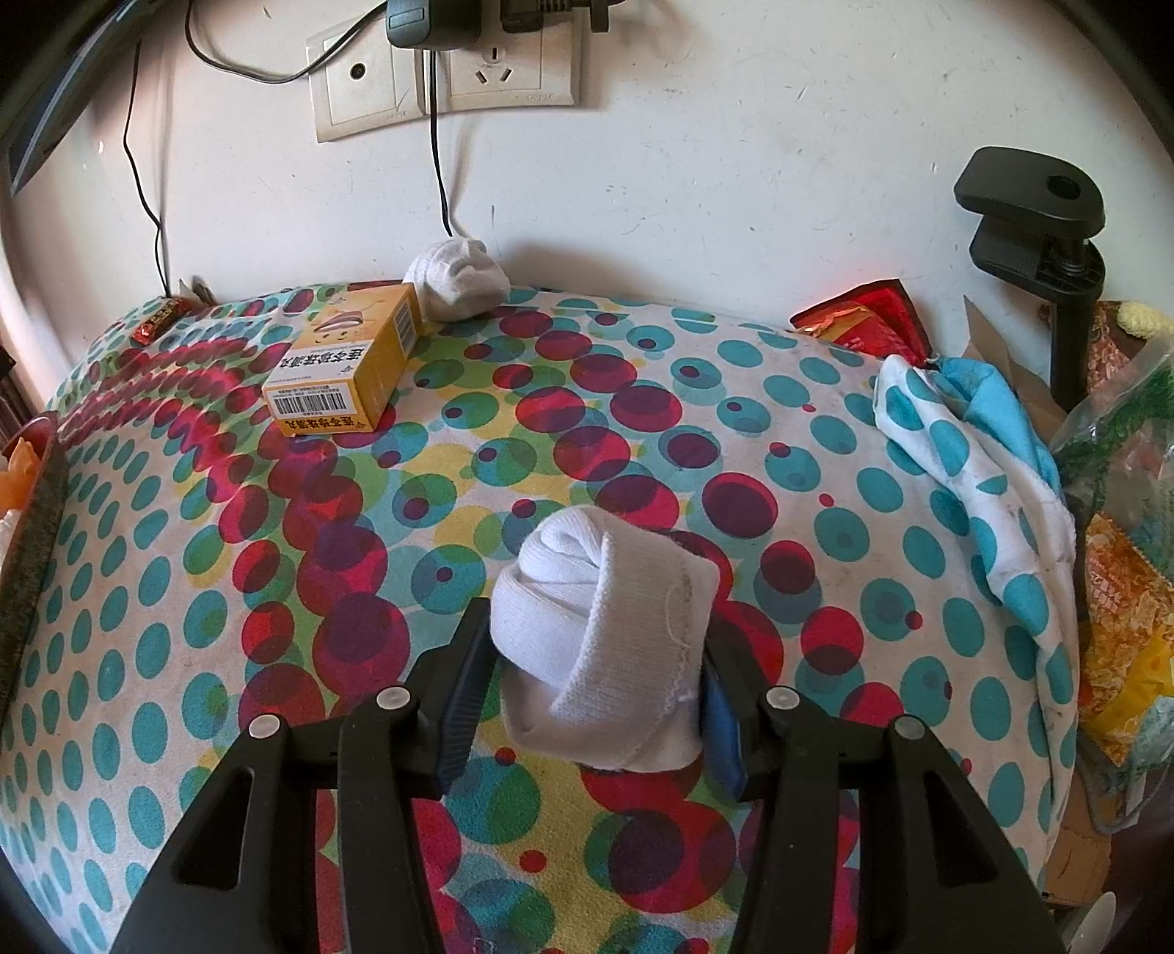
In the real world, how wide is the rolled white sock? The real width of the rolled white sock is roughly 5 cm.
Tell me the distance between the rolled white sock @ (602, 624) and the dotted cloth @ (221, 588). Straight-line distance, the rolled white sock to the dotted cloth: 15 cm.
